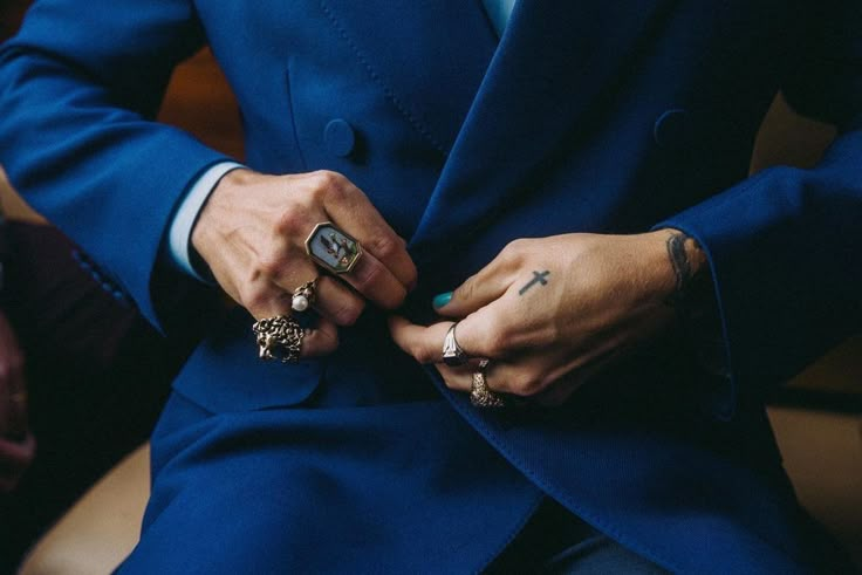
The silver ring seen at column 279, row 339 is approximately 2.7 cm in width.
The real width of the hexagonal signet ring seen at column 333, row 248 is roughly 2.2 cm.
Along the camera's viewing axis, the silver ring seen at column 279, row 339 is 59.9 cm out.
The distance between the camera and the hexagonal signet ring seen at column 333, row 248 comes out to 58.8 cm.
